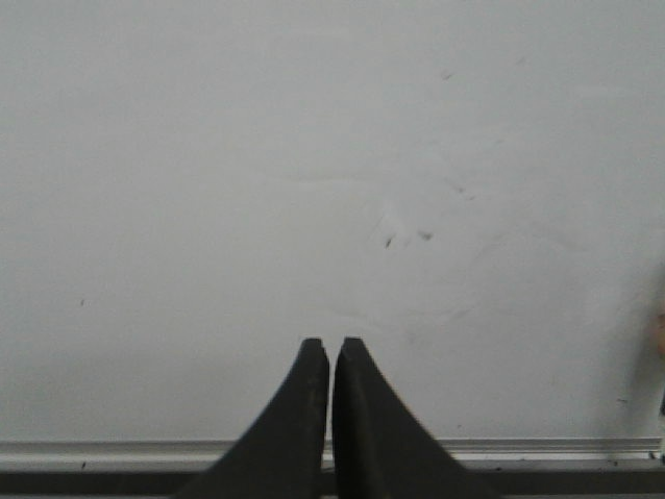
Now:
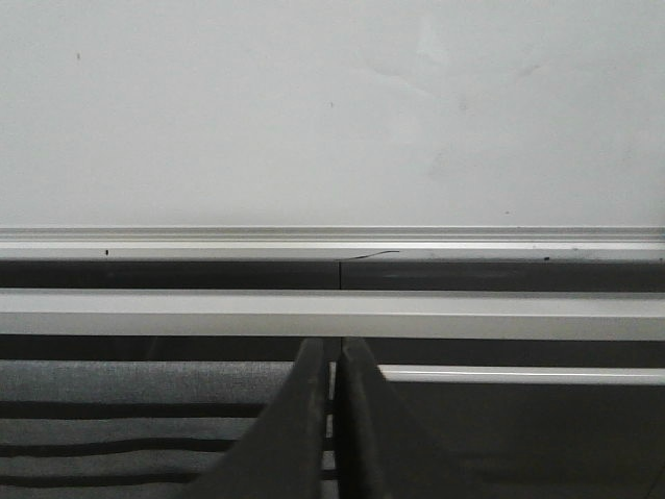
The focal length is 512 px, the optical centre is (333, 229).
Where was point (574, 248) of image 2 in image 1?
[522, 458]
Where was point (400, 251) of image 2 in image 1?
hidden
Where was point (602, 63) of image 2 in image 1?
[523, 307]
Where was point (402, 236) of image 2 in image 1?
hidden
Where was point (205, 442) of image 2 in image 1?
out of view
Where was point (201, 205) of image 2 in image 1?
[179, 420]
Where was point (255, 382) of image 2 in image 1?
out of view
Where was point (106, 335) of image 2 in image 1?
out of view
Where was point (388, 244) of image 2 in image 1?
hidden
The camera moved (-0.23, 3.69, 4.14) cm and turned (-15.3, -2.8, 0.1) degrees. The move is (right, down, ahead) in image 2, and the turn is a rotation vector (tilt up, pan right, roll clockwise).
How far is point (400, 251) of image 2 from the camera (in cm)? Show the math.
Same point in image 1: hidden, so can't triangulate
Depth ≈ 26.1 cm
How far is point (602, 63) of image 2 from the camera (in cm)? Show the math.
Same point in image 1: (523, 307)
Lens distortion: small
Corrected for the turn = (523, 307) rotated by (15.3, 2.8, -0.1) degrees = (551, 169)
Parallax in y = 169 − 63 = 106 px
Pixels from centre = 169 − 229 = -60 px
Depth = (focal length × move down − pixels from centre × move ahead) ÷ parallax = (512 × 3.69 − (-60) × 4.14) ÷ 106 = (1889.28 − (-248.4)) ÷ 106 = 2137.68 ÷ 106 = 20.2 cm
